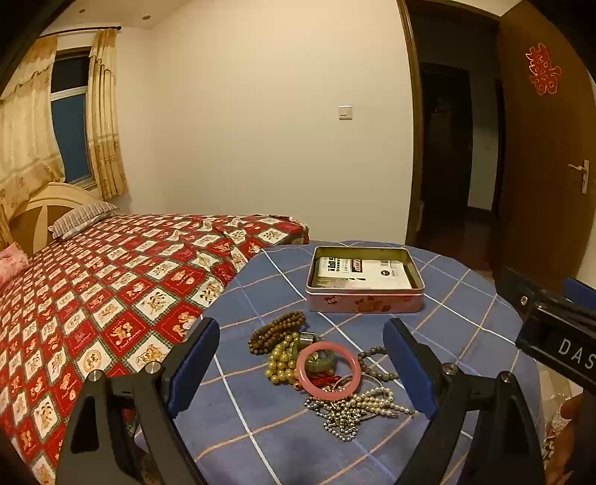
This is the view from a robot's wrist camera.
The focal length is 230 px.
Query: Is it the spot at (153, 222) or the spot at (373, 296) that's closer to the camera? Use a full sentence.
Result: Of the spot at (153, 222) and the spot at (373, 296), nearest the camera position is the spot at (373, 296).
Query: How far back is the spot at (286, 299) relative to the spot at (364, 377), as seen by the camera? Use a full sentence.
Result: Depth-wise, the spot at (286, 299) exceeds the spot at (364, 377) by 0.152 meters.
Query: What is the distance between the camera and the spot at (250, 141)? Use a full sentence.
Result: As far as I can tell, the spot at (250, 141) is 1.541 meters from the camera.
